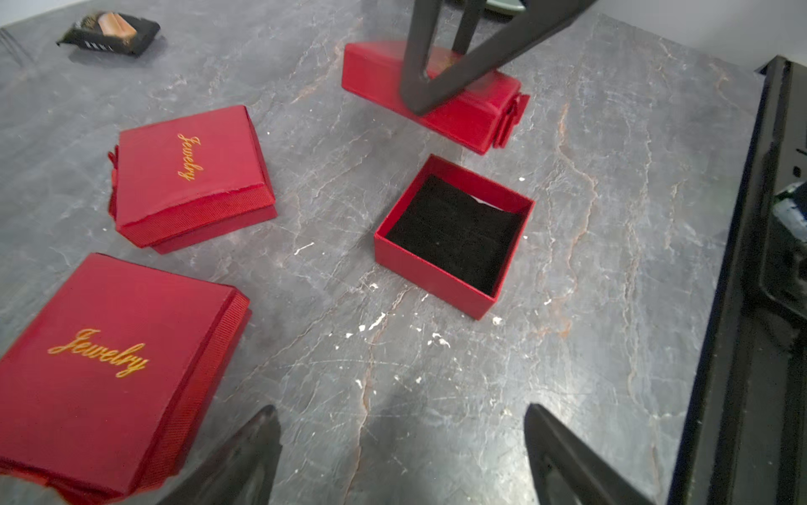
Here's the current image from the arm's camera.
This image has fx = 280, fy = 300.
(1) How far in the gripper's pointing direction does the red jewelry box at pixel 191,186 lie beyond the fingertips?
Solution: 11.4 cm
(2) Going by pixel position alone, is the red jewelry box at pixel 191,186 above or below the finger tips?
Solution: above
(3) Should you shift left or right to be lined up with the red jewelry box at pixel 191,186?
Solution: left
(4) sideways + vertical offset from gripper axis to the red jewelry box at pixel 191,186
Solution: left 13.1 cm; up 4.4 cm
